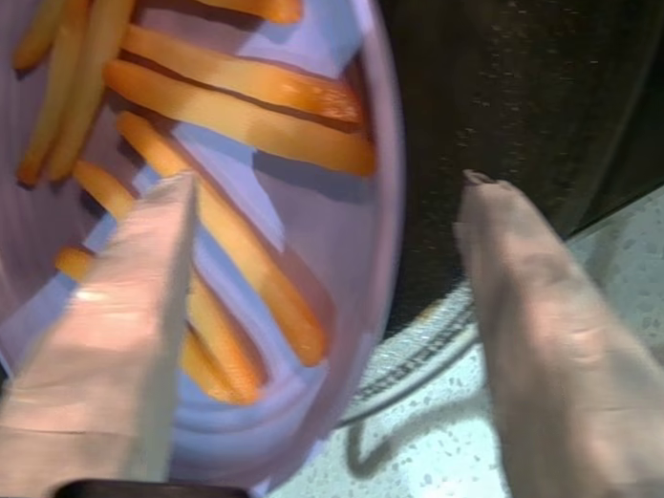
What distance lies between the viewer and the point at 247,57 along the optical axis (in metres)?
0.13

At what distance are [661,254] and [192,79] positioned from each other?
12.2cm

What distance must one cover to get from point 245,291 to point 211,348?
0.02 m

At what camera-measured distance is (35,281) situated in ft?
0.59

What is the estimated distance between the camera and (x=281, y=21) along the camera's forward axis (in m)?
0.13

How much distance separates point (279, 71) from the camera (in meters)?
0.13

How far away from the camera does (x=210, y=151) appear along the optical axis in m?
0.14

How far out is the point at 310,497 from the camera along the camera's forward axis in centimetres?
23.6

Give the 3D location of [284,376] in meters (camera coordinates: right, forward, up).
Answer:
(-0.011, 0.142, -0.029)

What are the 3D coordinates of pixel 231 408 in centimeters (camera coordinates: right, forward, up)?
(-2.4, 14.5, -3.8)

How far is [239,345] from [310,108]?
2.26 inches

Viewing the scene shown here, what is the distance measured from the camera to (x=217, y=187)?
0.476 ft

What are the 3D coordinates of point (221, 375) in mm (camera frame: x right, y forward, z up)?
(-27, 144, -30)

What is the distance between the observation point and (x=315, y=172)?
0.13 metres

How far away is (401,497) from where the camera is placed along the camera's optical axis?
21.4cm
